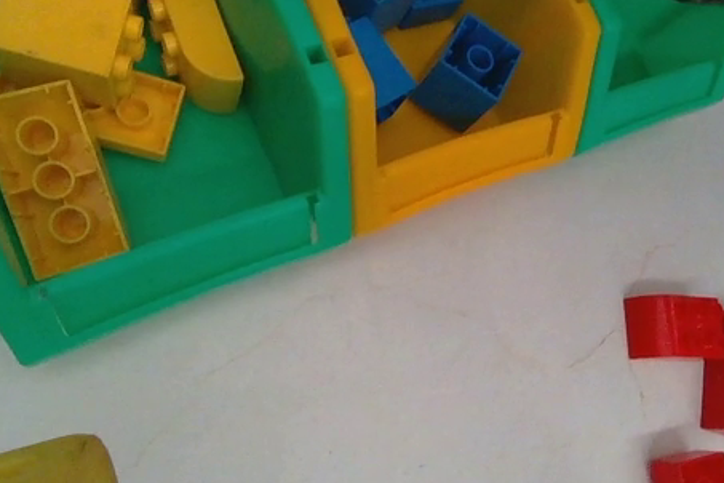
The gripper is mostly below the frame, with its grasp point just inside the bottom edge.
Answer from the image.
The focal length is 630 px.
Q1. Straight-line distance, gripper fingertips to the blue brick at (464, 85), in inches?
A1. 8.1 inches

